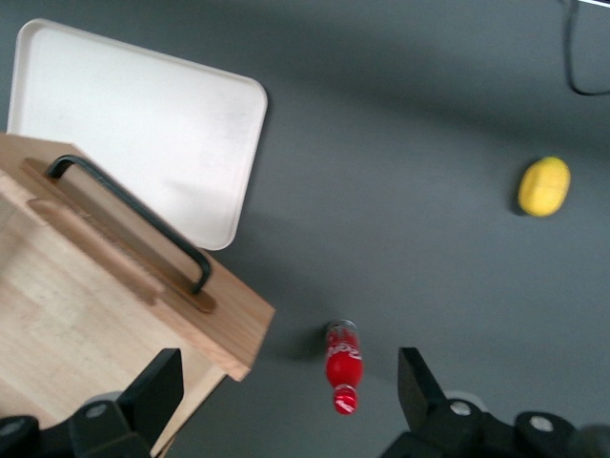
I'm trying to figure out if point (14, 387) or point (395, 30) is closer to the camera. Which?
point (14, 387)
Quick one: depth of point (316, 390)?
633 mm
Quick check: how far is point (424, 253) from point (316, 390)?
299 mm
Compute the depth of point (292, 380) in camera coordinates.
631 mm
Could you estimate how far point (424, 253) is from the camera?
582 mm
